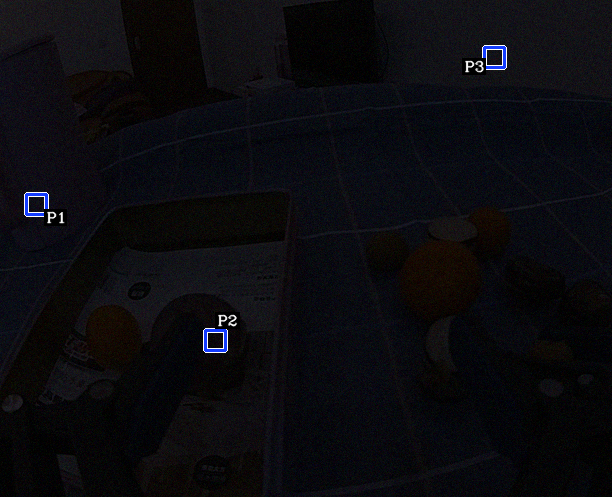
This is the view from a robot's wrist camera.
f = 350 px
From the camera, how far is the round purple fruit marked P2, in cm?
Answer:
It's about 15 centimeters away.
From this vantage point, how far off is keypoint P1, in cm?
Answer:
The depth is 28 centimeters.
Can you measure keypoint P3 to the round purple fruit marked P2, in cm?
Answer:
I get 138 centimeters.
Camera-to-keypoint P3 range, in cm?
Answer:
103 centimeters from the camera.
